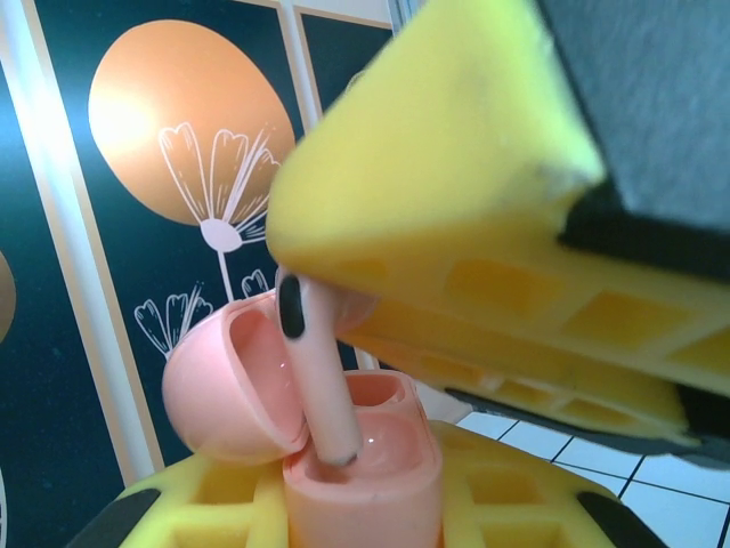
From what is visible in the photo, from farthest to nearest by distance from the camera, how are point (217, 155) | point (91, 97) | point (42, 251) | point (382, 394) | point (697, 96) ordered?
point (217, 155) > point (91, 97) > point (42, 251) > point (382, 394) > point (697, 96)

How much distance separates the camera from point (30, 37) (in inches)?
18.05

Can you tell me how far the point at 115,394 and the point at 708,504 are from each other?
660 mm

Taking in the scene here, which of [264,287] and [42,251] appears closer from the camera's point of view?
[42,251]

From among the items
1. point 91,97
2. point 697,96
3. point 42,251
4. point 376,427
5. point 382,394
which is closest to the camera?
point 697,96

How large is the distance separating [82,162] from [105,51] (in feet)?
0.437

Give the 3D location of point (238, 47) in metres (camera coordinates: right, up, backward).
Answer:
(-0.170, 0.314, -0.615)

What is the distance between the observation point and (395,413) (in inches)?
2.77

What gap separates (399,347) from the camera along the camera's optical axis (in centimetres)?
7.0

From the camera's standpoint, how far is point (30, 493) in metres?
0.431

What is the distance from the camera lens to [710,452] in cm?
6.7

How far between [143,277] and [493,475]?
0.521 metres

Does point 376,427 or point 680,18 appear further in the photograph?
point 376,427

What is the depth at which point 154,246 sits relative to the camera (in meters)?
0.523

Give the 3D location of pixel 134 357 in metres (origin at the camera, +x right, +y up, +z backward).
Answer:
(-0.255, -0.091, -0.499)

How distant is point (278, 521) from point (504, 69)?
0.058 m

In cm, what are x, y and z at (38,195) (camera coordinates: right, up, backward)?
(-32.9, 8.2, -45.2)

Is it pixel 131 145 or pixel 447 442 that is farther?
pixel 131 145

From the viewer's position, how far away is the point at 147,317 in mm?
512

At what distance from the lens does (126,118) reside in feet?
1.681

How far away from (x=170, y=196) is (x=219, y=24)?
0.252 meters

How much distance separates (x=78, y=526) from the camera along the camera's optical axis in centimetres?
45.4

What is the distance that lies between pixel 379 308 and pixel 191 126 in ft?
1.882
